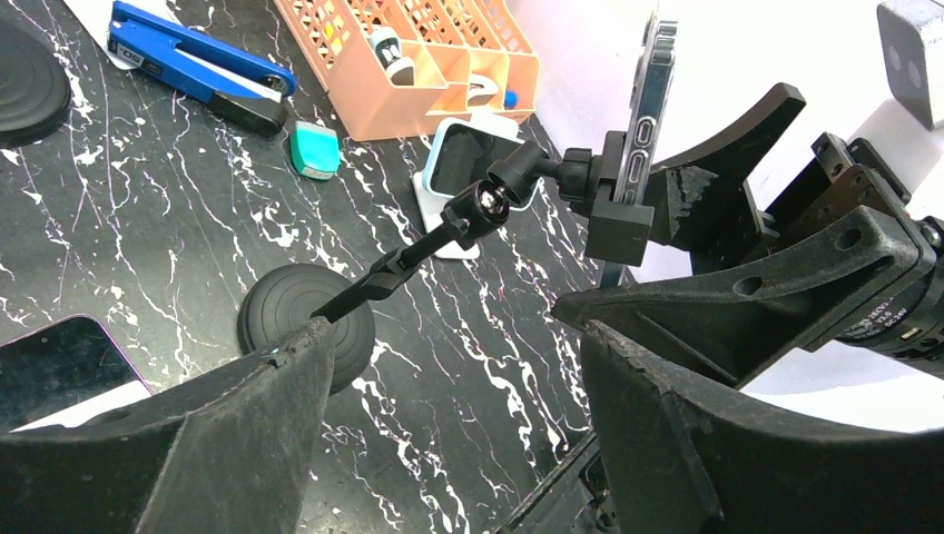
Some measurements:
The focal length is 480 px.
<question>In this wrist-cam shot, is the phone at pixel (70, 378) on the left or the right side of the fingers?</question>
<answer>left</answer>
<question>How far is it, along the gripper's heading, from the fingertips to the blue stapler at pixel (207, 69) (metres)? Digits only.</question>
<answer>0.322</answer>
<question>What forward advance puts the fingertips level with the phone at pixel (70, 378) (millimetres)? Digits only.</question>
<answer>51</answer>
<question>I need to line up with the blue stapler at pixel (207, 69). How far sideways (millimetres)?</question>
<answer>223 to the left</answer>
